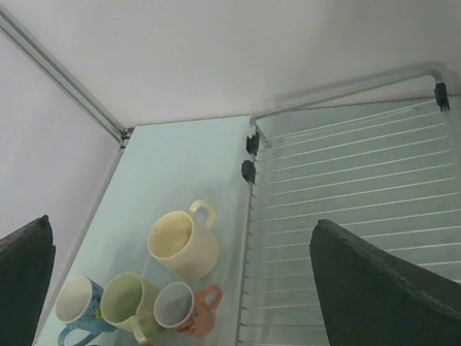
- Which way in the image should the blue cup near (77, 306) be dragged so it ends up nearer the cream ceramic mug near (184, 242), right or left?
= right
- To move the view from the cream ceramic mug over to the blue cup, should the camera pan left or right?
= left
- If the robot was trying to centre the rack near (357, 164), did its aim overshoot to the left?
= yes
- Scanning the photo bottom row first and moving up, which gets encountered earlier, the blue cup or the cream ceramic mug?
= the blue cup
